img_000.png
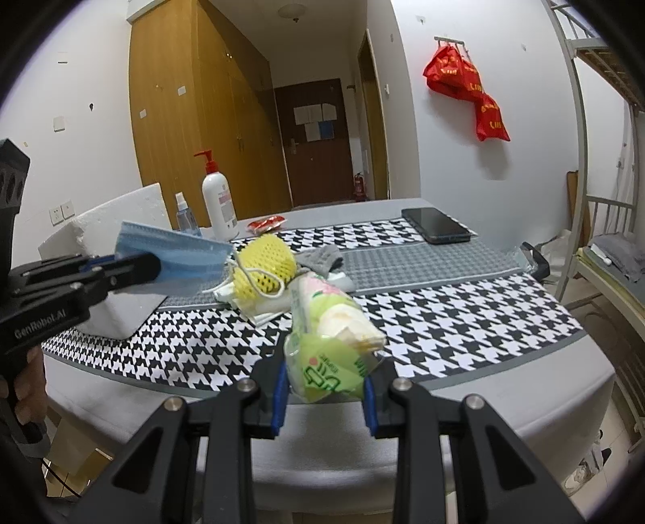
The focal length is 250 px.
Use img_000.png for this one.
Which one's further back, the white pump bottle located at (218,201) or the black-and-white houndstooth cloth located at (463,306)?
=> The white pump bottle is farther.
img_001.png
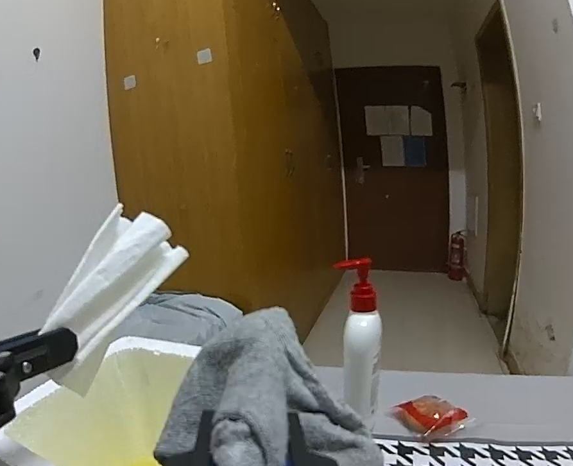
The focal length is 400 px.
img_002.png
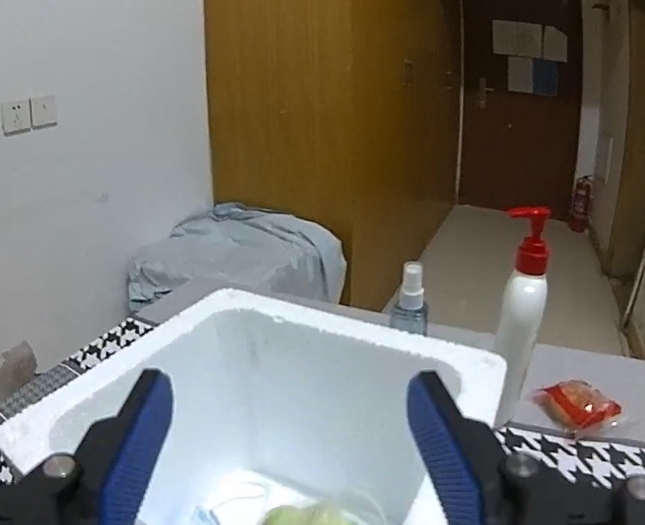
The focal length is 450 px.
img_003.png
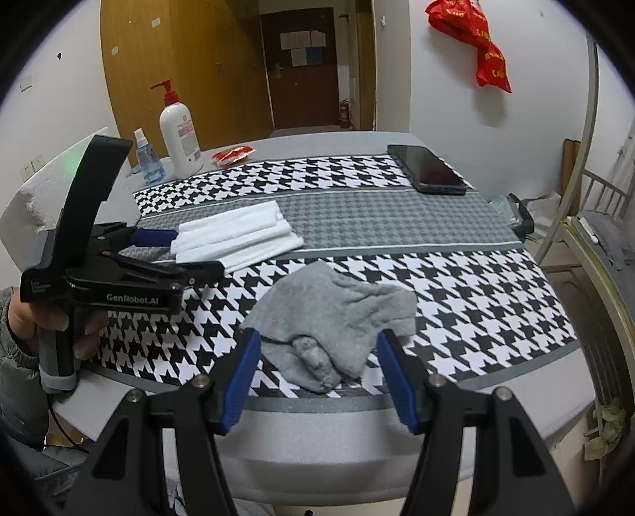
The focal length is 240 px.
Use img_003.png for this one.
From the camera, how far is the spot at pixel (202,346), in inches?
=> Close to 6.1 inches.
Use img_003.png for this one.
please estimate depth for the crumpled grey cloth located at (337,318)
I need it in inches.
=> That's 5.6 inches.
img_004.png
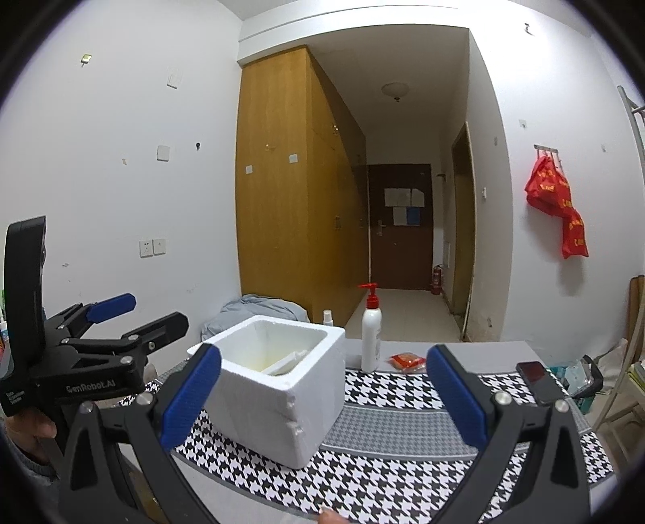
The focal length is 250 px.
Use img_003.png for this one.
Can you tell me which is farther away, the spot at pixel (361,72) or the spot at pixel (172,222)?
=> I think the spot at pixel (361,72).
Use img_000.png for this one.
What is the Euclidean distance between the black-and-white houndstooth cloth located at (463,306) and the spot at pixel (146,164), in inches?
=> My estimate is 77.1 inches.
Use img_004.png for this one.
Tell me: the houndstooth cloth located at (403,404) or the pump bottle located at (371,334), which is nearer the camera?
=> The houndstooth cloth is closest.
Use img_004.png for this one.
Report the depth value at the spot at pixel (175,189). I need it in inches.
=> 46.1 inches or so.
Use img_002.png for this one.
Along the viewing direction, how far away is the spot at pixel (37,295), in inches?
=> Close to 41.6 inches.
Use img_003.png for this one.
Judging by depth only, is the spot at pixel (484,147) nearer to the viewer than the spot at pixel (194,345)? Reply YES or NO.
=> NO
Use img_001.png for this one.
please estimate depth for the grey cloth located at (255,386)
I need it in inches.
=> I'd estimate 4.0 inches.
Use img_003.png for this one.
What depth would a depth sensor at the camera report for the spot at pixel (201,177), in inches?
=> Its depth is about 14.7 inches.
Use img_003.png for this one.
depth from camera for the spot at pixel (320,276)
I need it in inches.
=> Roughly 6.6 inches from the viewpoint.
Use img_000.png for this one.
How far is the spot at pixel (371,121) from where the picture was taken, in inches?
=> Maybe 92.3 inches.
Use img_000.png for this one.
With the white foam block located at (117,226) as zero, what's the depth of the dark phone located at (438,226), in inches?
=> About 6.0 inches further away.
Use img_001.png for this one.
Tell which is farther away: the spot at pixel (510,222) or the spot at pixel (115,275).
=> The spot at pixel (510,222) is the more distant one.
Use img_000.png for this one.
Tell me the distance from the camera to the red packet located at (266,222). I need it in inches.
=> The red packet located at (266,222) sits about 19.0 inches away.
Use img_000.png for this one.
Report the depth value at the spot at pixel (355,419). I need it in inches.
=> About 5.4 inches.
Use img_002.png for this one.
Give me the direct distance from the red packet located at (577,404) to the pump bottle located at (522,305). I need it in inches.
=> I get 5.4 inches.
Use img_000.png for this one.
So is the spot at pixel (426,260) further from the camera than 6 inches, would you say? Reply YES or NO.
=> YES
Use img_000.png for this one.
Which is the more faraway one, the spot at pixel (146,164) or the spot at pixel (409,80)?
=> My answer is the spot at pixel (146,164).
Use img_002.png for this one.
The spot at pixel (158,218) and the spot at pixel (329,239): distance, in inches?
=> They're about 23.6 inches apart.
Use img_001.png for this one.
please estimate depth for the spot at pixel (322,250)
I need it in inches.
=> It's 113.5 inches away.
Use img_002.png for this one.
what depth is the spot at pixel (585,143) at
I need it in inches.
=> Roughly 123.9 inches from the viewpoint.
